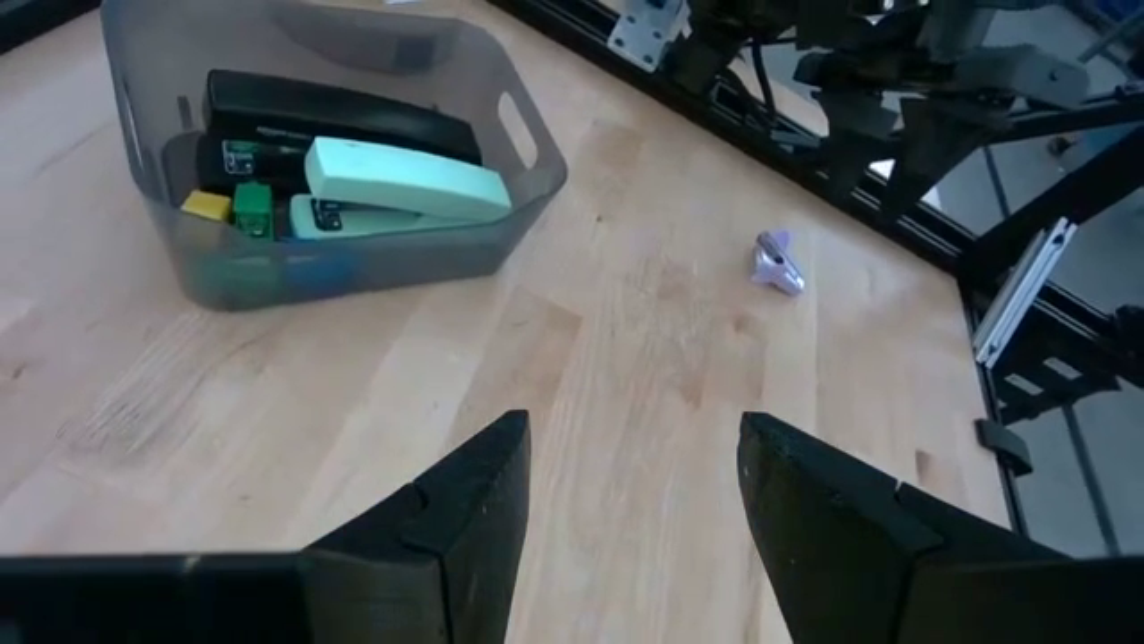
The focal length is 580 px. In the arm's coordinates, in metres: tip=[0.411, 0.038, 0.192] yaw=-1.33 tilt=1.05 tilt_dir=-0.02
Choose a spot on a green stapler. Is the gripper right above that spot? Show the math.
Green stapler: at (403, 179)
Spot straight below the gripper: (421, 618)
Error right in the image: about -0.055 m
Error up in the image: about 0.193 m
Image right, in the arm's axes = (cos(yaw), sin(yaw)) = (cos(-1.33), sin(-1.33)) = (0.238, -0.971)
Image up, in the arm's axes = (-sin(yaw), cos(yaw)) = (0.971, 0.238)
Move = error right * image right + error up * image up = -0.055 * (0.238, -0.971) + 0.193 * (0.971, 0.238) = (0.174, 0.099) m
Target = tip + move = (0.411, 0.038) + (0.174, 0.099) = (0.585, 0.137) m
Length of the move = sqrt(0.174^2 + 0.099^2) = 0.200 m
Lined up (within 0.02 m)? 0.200 >= 0.02, so no
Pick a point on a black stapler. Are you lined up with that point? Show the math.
Black stapler: at (331, 111)
Spot straight below the gripper: (421, 618)
Error right in the image: about -0.097 m
Error up in the image: about 0.221 m
Image right, in the arm's axes = (cos(yaw), sin(yaw)) = (cos(-1.33), sin(-1.33)) = (0.238, -0.971)
Image up, in the arm's axes = (-sin(yaw), cos(yaw)) = (0.971, 0.238)
Move = error right * image right + error up * image up = -0.097 * (0.238, -0.971) + 0.221 * (0.971, 0.238) = (0.192, 0.147) m
Target = tip + move = (0.411, 0.038) + (0.192, 0.147) = (0.603, 0.185) m
Length of the move = sqrt(0.192^2 + 0.147^2) = 0.242 m
Lined up (within 0.02 m)? 0.242 >= 0.02, so no
